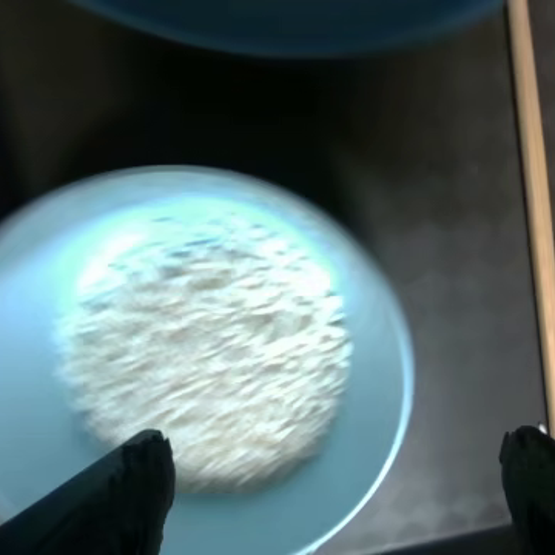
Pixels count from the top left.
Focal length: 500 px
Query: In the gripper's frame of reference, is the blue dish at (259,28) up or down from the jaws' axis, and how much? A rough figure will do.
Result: Move the gripper 7 centimetres up.
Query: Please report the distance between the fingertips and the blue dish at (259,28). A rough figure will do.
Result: Looks like 10 centimetres.
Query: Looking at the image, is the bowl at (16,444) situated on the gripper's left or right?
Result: Left!
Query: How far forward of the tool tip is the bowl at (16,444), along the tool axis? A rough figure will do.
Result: 3 centimetres more.
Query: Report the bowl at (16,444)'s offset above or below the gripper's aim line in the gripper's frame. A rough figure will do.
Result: Shift 3 centimetres down.
